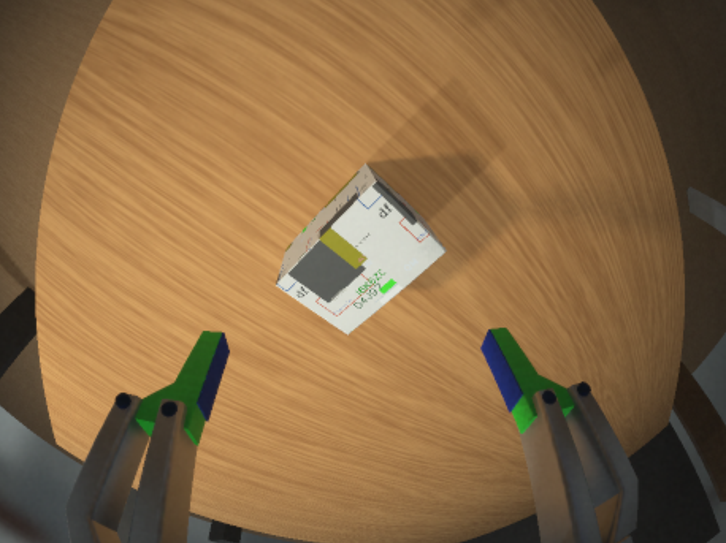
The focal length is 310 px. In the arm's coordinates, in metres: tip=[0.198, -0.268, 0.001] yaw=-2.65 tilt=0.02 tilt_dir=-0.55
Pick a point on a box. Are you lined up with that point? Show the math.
Box: at (359, 252)
Spot straight below the gripper: (351, 260)
Offset right in the picture ≈ 0.003 m
Offset up in the picture ≈ 0.004 m
Picture right, in the arm's axes = (cos(yaw), sin(yaw)) = (cos(-2.65), sin(-2.65)) = (-0.882, -0.472)
Picture up, in the arm's axes = (-sin(yaw), cos(yaw)) = (0.472, -0.882)
Move = offset right × picture right + offset up × picture up = 0.003 × (-0.882, -0.472) + 0.004 × (0.472, -0.882) = (-0.001, -0.005) m
Target = tip + move = (0.198, -0.268) + (-0.001, -0.005) = (0.197, -0.273) m
Length of the move = √((-0.001)² + (-0.005)²) = 0.005 m
Lined up (within 0.02 m)? 0.005 < 0.02, so yes
